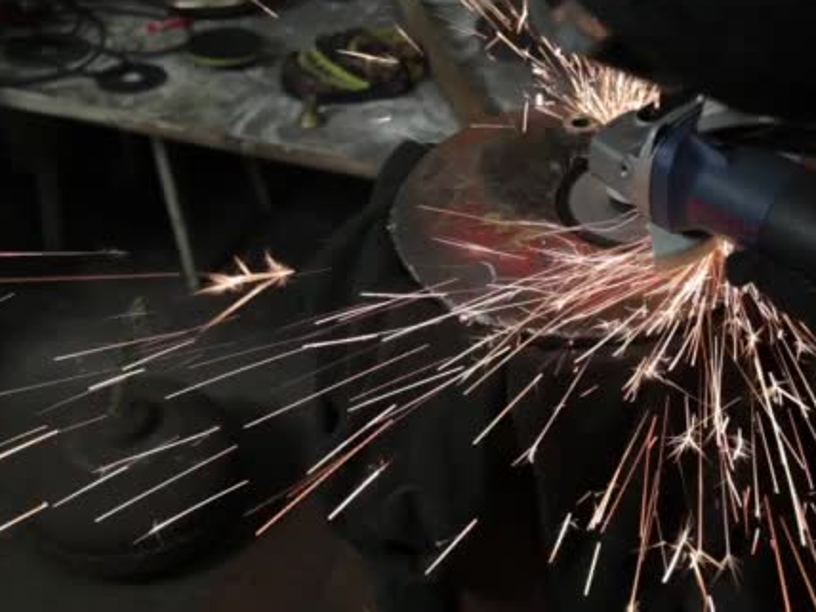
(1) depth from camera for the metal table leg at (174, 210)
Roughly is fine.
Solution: about 2.1 m
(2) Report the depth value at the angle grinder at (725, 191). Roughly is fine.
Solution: about 1.2 m
